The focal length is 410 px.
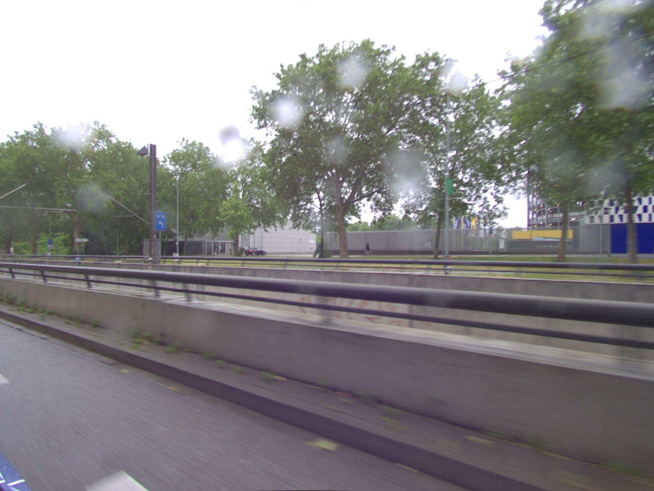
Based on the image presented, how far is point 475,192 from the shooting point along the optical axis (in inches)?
1732

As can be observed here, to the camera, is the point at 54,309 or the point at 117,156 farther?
the point at 117,156

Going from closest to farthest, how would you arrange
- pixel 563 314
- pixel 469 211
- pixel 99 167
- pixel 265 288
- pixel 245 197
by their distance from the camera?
pixel 563 314, pixel 265 288, pixel 469 211, pixel 245 197, pixel 99 167

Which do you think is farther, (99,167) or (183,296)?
(99,167)

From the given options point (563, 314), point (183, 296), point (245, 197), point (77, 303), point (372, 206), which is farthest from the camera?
point (245, 197)

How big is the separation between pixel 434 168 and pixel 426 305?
33.0 meters

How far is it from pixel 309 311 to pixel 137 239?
216 feet

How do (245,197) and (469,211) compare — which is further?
(245,197)

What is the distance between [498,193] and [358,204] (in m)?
13.7

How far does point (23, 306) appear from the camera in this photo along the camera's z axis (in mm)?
8794

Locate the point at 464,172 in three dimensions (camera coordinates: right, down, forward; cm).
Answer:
(1495, -779, 4536)

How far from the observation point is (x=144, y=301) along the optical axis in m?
21.0

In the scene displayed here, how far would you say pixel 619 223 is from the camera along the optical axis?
4139 cm

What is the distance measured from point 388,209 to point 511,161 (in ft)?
47.0

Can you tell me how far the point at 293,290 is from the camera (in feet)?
47.9

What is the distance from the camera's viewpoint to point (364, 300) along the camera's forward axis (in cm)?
1278

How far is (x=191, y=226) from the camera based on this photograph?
63144 millimetres

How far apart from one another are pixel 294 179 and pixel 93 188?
3093 cm

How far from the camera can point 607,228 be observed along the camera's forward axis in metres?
42.7

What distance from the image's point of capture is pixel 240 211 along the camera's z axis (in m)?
48.7

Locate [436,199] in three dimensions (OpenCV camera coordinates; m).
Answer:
(10.46, -4.35, 39.76)

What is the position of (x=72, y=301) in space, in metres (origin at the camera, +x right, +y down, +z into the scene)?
(-4.82, 1.03, 7.51)

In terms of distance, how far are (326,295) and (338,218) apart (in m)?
35.7
